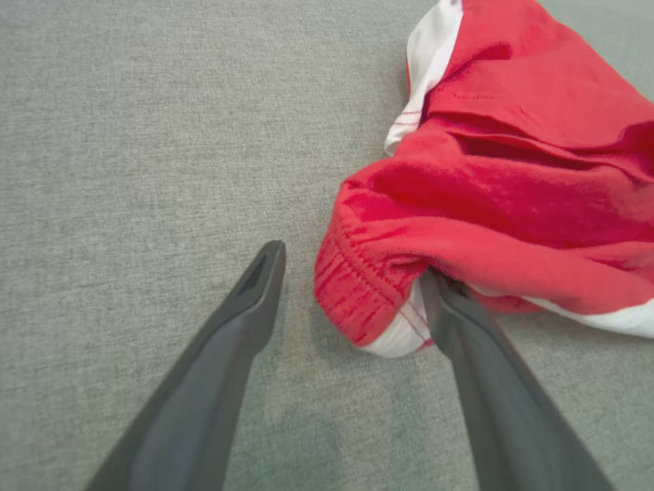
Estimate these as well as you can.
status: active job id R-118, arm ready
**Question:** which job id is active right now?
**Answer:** job R-118

**Question:** Measure how much further back the spot at pixel x=426, y=125 is relative to the garment seen at x=539, y=177. I need it in millimeters. A rough figure will do. Tell me briefly.
**Answer:** Just about 33 mm.

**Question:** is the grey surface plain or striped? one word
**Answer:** plain

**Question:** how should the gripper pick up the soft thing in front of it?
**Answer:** close gently on a bunched fold and lift slowly so it doesn't slip.

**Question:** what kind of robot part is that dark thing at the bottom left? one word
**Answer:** finger

